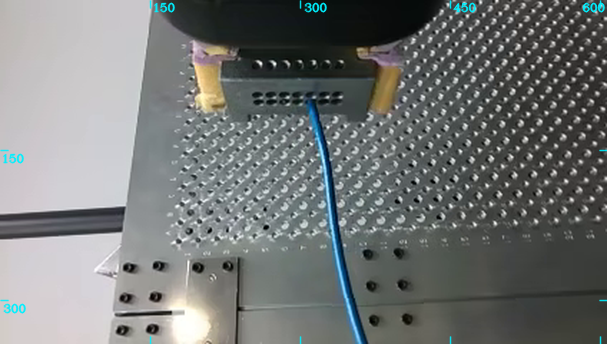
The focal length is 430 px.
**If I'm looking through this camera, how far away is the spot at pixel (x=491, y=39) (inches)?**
20.2

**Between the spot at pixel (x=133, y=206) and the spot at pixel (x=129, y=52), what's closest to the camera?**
spot at pixel (x=133, y=206)

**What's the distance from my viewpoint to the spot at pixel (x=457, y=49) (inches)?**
20.2

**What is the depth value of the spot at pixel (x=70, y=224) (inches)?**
19.1

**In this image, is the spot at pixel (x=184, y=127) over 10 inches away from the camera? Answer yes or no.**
Yes

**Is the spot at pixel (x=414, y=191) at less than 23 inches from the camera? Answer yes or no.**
Yes

